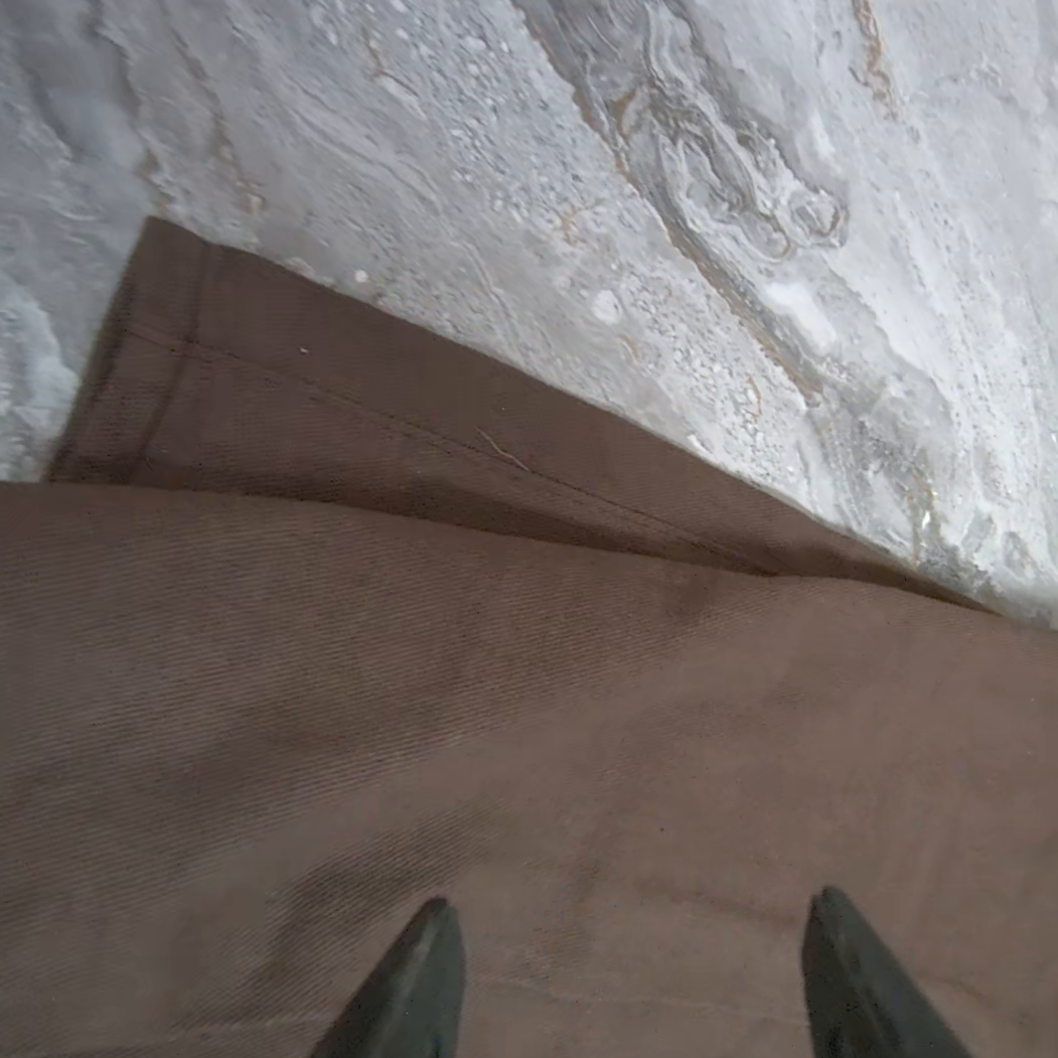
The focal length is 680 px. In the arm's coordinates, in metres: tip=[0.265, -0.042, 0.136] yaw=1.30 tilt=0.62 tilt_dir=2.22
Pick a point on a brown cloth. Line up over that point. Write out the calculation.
Brown cloth: pixel (521, 709)
Where the gripper would land: (473, 749)
Offset right in the image ~ 0.014 m
Offset up in the image ~ 0.010 m
Image right, in the arm's axes = (cos(yaw), sin(yaw)) = (cos(1.30), sin(1.30)) = (0.267, 0.964)
Image up, in the arm's axes = (-sin(yaw), cos(yaw)) = (-0.964, 0.267)
Move = offset right * image right + offset up * image up = 0.014 * (0.267, 0.964) + 0.010 * (-0.964, 0.267) = (-0.006, 0.016) m
Target = tip + move = (0.265, -0.042) + (-0.006, 0.016) = (0.259, -0.026) m
Length of the move = sqrt((-0.006)**2 + 0.016**2) = 0.017 m
Lined up before the move (within 0.02 m)? 0.017 < 0.02, so yes
